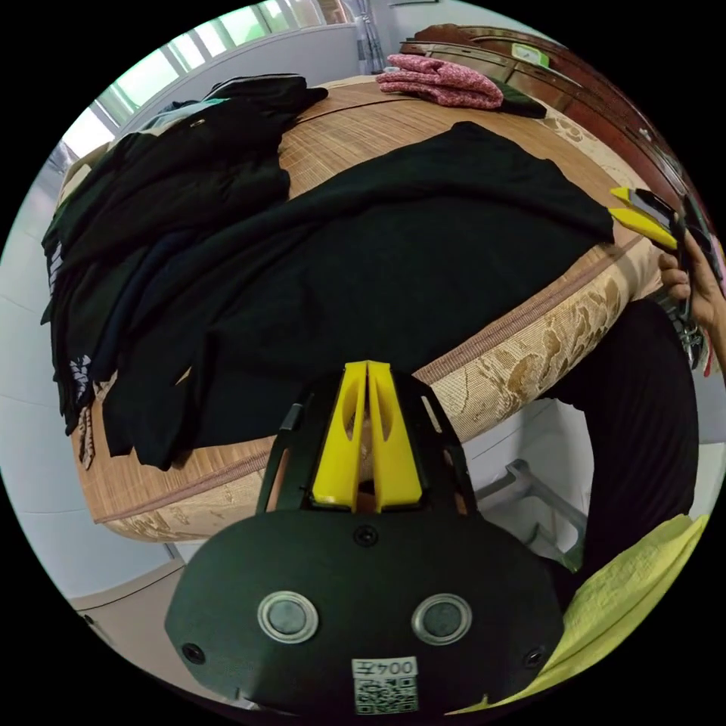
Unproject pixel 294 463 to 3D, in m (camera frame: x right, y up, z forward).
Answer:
(-0.025, -0.033, 0.068)

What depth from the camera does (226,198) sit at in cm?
19.2

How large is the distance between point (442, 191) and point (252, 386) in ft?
0.967

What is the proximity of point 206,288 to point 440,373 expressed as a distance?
0.895 ft

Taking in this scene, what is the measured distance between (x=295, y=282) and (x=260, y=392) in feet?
0.362

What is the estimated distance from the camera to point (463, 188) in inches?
7.18

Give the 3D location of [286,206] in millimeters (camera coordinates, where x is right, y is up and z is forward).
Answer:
(-89, 183, 190)

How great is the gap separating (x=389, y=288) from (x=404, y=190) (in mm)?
137

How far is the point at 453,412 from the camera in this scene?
164 mm

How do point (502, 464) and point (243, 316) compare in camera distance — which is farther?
point (502, 464)

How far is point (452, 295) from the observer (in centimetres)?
17.1

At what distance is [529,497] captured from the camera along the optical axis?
17.34 inches

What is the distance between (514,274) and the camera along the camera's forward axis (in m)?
0.167

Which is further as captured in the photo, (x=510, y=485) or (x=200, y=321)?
(x=510, y=485)

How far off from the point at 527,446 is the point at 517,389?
694 mm

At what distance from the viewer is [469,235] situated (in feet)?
0.587

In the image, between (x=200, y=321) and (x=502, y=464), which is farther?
(x=502, y=464)

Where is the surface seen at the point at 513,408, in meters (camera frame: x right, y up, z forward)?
(0.148, -0.040, 0.181)

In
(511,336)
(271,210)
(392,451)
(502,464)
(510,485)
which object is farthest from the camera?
(502,464)

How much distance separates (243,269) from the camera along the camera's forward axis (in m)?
0.203

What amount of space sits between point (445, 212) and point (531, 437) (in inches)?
31.66

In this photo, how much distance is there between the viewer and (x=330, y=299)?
0.186 m

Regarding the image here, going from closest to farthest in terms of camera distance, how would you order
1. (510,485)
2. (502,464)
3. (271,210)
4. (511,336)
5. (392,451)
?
(392,451) → (511,336) → (271,210) → (510,485) → (502,464)
